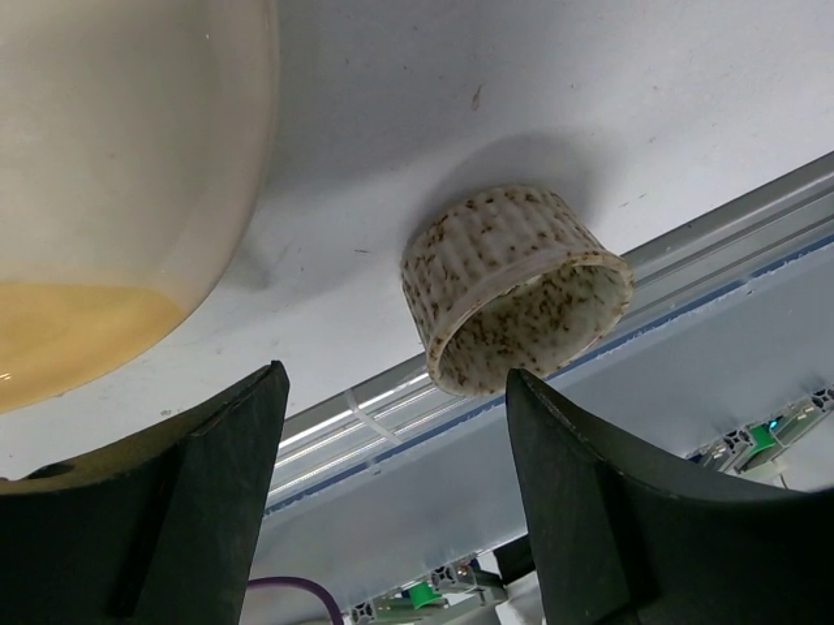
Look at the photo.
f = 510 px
1. With pixel x growing to the right, is the x of the rail seen at (730, 235) minus the x of the tiny fleck seen at (477, 95) negative or positive?
Positive.
2. The arm sets a ruler down so it separates the rail seen at (730, 235) from the tiny fleck seen at (477, 95). Which side of the ruler is the tiny fleck seen at (477, 95) on in the image, right or left?
Left.
3. Is the sign of range_to(the tiny fleck seen at (477, 95)) minus range_to(the rail seen at (730, 235)) positive or negative?
Negative.
